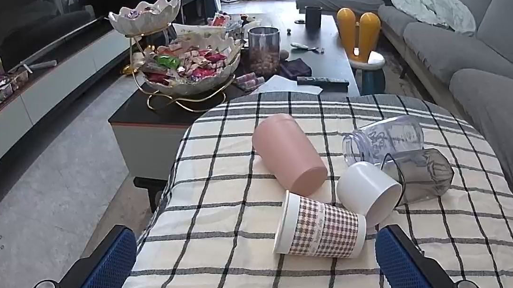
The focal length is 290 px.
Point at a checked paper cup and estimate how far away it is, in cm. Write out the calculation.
Location: (312, 228)
Edge pixels: (315, 256), (328, 204)
Span in pixels = sqrt((328 - 315)^2 + (256 - 204)^2) = 54 px
Actual span: about 5.7 cm
Distance = focal length * actual span / span in pixels = 290 * 5.7 / 54 = 30.6 cm
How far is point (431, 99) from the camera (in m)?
1.382
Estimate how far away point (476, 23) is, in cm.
147.8
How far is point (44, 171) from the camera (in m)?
1.195
